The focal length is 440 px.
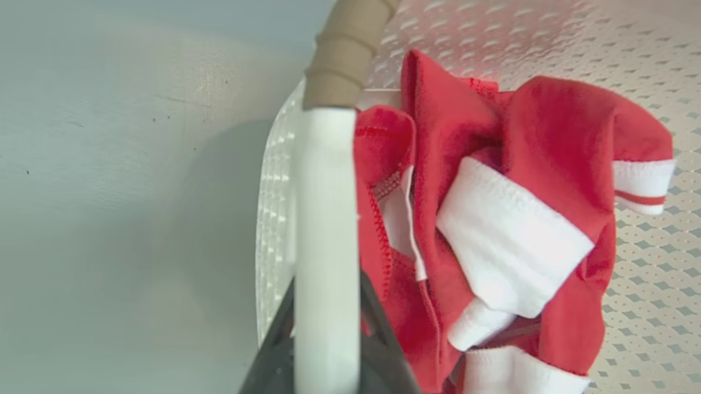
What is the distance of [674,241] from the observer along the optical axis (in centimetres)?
24.6

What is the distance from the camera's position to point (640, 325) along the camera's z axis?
0.251 meters

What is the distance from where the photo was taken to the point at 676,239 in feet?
0.807

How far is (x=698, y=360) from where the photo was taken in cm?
23.4
